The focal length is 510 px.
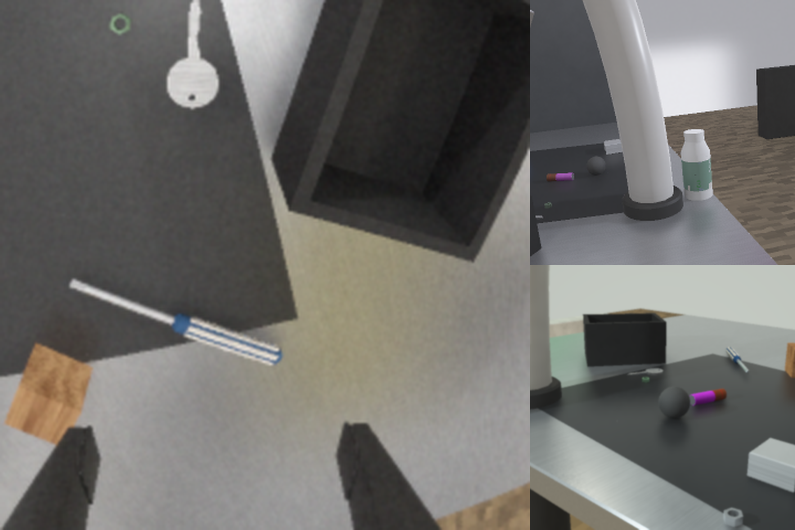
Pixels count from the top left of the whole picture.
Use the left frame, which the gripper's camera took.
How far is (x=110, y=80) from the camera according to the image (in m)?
0.253

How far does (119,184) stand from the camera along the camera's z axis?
28.4 centimetres

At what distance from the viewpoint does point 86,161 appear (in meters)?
0.274

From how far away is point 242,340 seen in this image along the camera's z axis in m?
0.338

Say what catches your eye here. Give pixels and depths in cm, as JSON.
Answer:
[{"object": "key", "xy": [194, 70], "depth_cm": 25.2}, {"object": "block", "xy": [50, 394], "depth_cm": 30.9}, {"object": "screwdriver", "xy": [196, 329], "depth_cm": 32.6}, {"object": "bin", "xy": [419, 91], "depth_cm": 27.1}]

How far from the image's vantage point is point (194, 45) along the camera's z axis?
0.246 metres

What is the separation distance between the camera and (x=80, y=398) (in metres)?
0.321

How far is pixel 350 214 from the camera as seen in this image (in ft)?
0.753

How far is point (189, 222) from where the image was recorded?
0.986ft

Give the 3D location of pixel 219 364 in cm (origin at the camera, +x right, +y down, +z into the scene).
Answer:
(-3.2, 7.0, 36.0)
